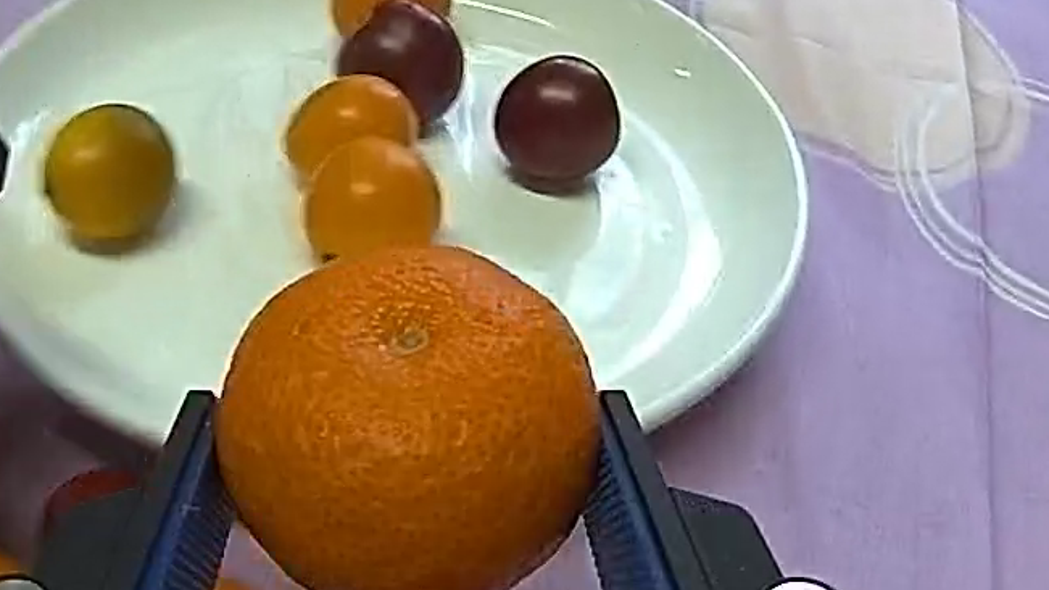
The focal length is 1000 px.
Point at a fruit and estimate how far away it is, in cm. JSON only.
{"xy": [408, 418], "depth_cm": 10.1}
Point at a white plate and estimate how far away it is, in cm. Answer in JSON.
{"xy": [667, 265], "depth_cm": 28.3}
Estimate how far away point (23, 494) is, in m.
0.22
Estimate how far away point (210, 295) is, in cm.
26.8
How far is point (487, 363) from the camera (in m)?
0.10
